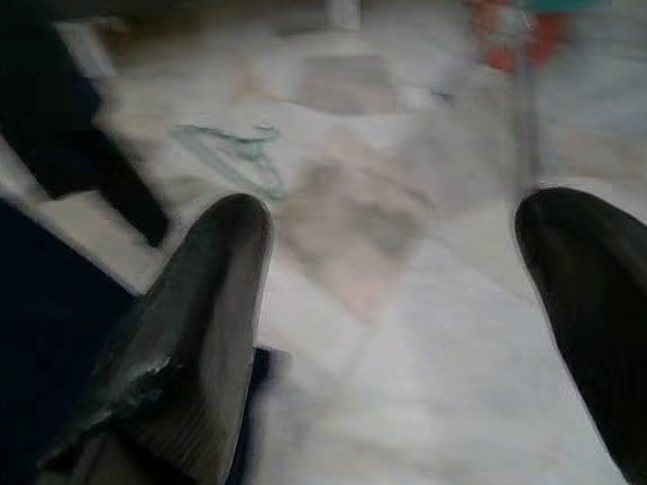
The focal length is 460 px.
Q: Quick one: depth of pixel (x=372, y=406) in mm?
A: Roughly 731 millimeters.
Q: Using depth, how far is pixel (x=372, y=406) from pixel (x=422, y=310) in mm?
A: Roughly 187 millimeters.
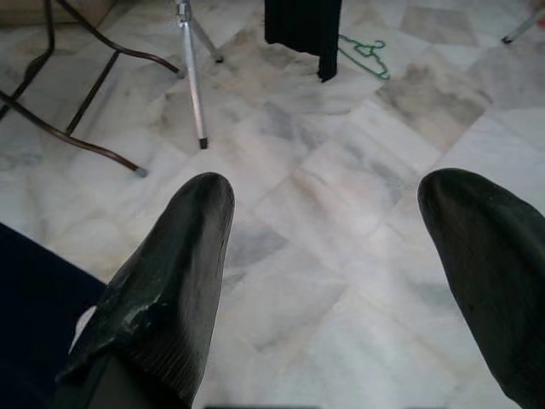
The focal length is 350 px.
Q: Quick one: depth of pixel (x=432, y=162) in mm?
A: Roughly 920 millimeters.
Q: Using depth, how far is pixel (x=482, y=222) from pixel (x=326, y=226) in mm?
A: Roughly 779 millimeters.
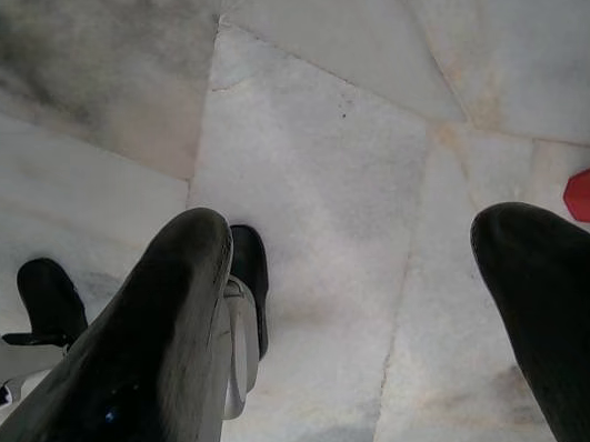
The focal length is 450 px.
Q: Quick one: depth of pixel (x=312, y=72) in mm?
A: Roughly 593 millimeters.
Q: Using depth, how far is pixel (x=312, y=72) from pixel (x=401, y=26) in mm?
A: Roughly 134 millimeters.
